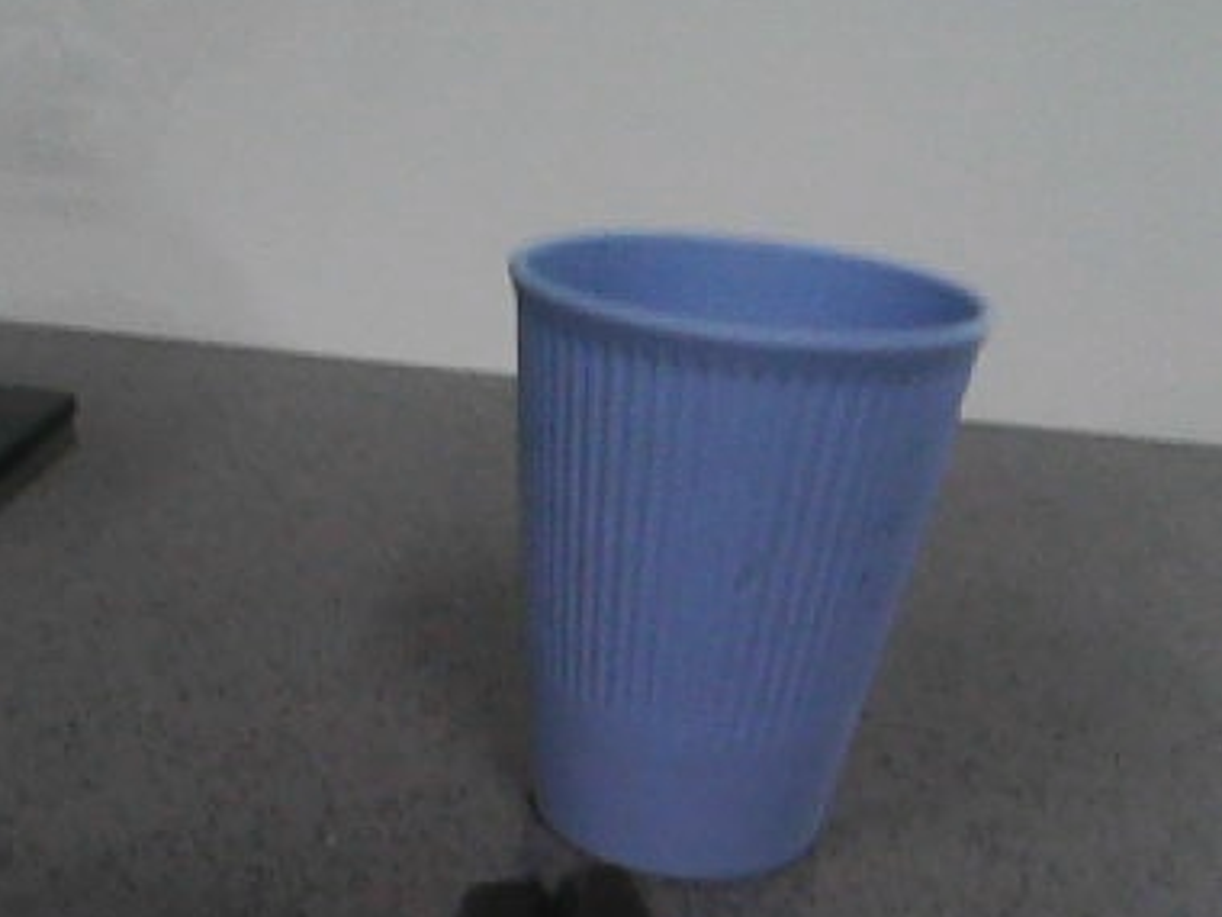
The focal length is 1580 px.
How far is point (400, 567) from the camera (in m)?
0.415
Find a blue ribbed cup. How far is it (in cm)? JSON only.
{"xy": [744, 551], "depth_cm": 24.3}
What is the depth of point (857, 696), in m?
0.274
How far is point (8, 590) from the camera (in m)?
0.378
